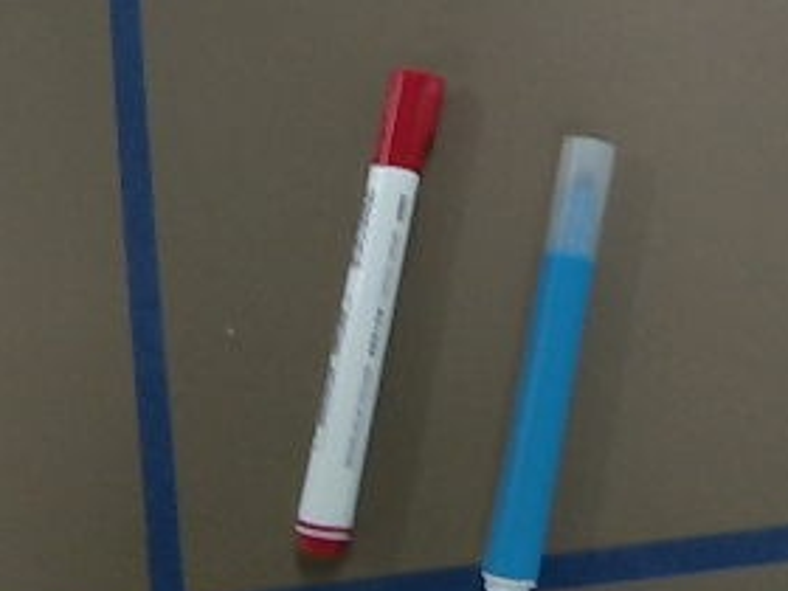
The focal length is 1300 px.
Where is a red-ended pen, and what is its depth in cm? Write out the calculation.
Pixel: (415, 91)
Endpoints: (318, 555), (418, 72)
Size in the image = √((418 − 318)² + (555 − 72)²) = 493 px
Actual size ≈ 14.5 cm
Distance from the camera = focal length × actual size / size in the image = 1300 × 14.5 / 493 = 38.2 cm
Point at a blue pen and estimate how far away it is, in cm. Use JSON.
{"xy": [583, 170], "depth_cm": 39.4}
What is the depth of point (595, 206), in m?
0.390
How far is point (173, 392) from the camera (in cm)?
39.2
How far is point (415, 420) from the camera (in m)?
0.383
